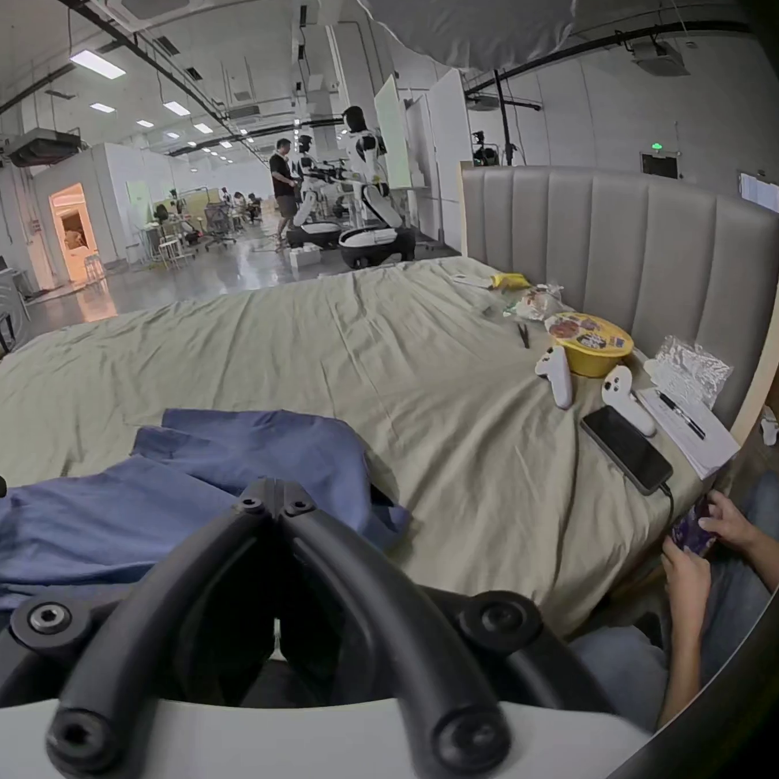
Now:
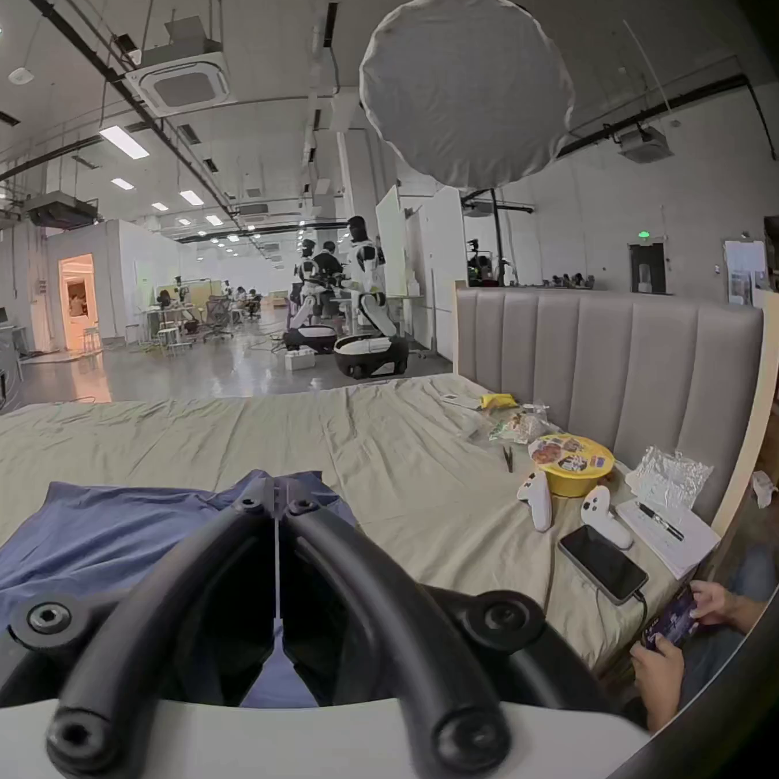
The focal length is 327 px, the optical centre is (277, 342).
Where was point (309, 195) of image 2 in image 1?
[301, 93]
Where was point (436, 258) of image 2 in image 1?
[440, 152]
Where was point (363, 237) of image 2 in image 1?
[362, 127]
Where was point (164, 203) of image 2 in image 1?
[149, 120]
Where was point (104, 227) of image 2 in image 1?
[89, 153]
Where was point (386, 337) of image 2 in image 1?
[391, 228]
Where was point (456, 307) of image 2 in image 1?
[462, 189]
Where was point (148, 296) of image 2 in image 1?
[145, 214]
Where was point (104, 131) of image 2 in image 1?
[75, 58]
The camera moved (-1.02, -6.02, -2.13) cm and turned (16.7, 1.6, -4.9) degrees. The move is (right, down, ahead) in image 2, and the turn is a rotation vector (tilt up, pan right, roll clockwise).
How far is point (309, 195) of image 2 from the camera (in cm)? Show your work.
Same point in image 1: (301, 93)
Lens distortion: too large to triangulate
Estimated depth ≈ 779.1 cm
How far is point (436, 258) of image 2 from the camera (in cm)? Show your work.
Same point in image 1: (440, 152)
Lens distortion: too large to triangulate
Estimated depth ≈ 319.7 cm
